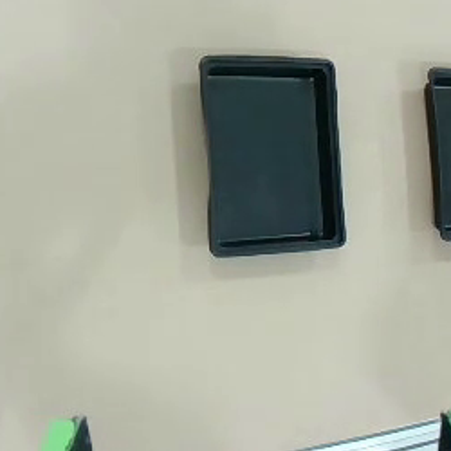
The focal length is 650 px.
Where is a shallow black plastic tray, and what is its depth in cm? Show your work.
Location: (271, 107)
Edge pixels: (266, 58), (278, 251)
Size in pixels = sqrt((278 - 266)^2 + (251 - 58)^2) = 193 px
Real size ≈ 18.8 cm
Depth = focal length * real size / size in pixels = 650 * 18.8 / 193 = 63.3 cm
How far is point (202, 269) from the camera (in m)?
0.622
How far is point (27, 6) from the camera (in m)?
0.563
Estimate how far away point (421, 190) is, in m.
0.708
